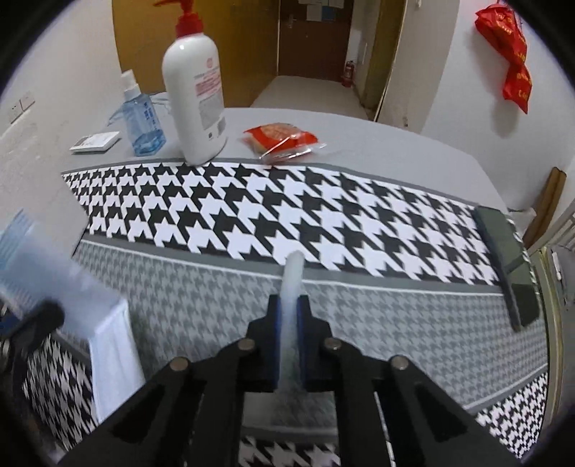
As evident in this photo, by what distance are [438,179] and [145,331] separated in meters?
0.355

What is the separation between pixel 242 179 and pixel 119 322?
16.8cm

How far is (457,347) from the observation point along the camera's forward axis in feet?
0.401

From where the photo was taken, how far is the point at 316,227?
180 millimetres

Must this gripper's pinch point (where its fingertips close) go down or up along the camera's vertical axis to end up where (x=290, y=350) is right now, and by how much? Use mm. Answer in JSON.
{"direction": "down", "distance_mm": 27}

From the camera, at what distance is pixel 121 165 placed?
0.233 meters

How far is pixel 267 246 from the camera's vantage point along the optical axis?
169 millimetres

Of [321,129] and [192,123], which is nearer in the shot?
[192,123]

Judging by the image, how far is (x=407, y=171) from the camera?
234 mm

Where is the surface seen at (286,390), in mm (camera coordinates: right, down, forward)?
(-1, 88, 113)

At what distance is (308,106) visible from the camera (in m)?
2.016

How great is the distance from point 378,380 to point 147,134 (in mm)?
333

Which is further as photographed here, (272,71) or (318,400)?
(272,71)

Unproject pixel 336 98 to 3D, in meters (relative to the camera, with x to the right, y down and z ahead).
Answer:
(0.600, -1.792, 2.236)

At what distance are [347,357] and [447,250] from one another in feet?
0.565

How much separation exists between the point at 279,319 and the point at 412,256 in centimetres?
13.1

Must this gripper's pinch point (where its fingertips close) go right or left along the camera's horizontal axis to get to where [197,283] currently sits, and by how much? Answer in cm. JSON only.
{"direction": "left", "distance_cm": 6.6}

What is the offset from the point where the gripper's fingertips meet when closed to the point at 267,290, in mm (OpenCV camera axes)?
(-15, -5, 20)

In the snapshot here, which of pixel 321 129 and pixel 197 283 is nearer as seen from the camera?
pixel 197 283

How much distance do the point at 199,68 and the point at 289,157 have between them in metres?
0.133

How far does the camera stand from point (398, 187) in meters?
0.215

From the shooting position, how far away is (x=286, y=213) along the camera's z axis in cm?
18.7

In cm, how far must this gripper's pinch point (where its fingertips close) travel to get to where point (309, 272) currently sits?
3.6

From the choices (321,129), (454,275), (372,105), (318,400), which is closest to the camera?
(318,400)

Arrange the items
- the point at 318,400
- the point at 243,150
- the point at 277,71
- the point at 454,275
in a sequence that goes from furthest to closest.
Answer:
the point at 277,71
the point at 243,150
the point at 454,275
the point at 318,400

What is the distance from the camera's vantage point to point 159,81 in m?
0.892

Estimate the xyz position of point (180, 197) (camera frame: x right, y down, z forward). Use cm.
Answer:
(-10.5, -4.6, 19.5)
